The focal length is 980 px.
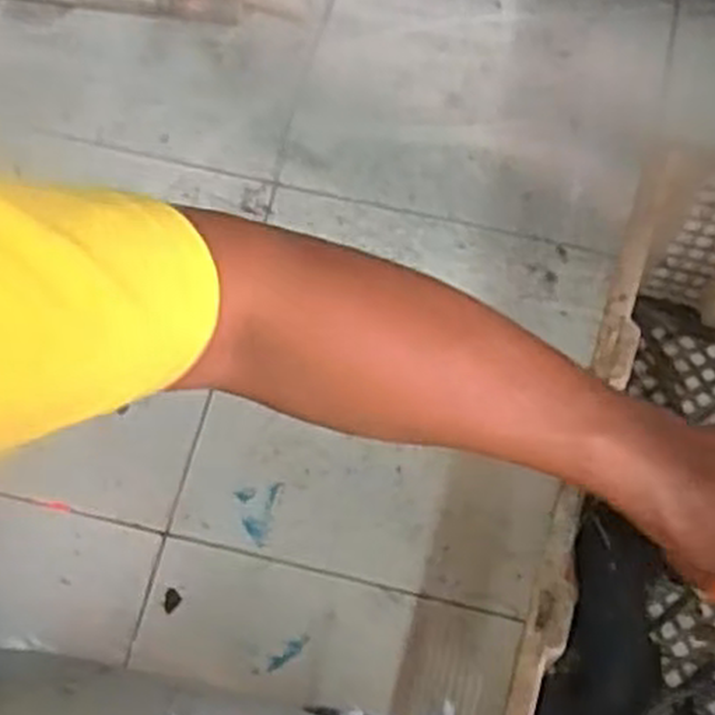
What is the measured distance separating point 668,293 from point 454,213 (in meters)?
0.181

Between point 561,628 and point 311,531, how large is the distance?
0.231 metres

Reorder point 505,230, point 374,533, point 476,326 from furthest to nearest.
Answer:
1. point 505,230
2. point 374,533
3. point 476,326

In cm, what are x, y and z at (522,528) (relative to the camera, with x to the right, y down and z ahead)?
(11.7, 12.2, 69.3)

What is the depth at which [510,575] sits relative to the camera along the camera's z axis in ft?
2.233

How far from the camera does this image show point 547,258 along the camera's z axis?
2.579 ft

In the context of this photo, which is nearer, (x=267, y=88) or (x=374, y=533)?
(x=374, y=533)

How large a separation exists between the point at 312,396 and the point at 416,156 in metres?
0.447

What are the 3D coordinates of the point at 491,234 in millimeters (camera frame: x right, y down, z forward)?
(109, -99, 804)

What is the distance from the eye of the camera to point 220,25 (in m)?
0.876

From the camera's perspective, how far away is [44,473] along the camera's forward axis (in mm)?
694

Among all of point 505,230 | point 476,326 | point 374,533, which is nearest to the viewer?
point 476,326

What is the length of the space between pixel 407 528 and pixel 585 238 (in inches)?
10.92

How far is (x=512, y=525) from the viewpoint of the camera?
0.693 m

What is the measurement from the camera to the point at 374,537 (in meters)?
0.691

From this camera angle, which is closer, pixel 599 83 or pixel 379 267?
pixel 379 267

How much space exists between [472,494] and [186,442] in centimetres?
20.8

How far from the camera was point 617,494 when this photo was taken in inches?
17.31

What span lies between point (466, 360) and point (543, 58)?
54.1 cm

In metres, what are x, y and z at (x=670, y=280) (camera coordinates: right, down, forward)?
(0.239, -0.058, 0.753)

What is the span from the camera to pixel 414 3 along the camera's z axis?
876mm

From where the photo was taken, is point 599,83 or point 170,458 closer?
point 170,458

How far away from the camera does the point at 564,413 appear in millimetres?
424
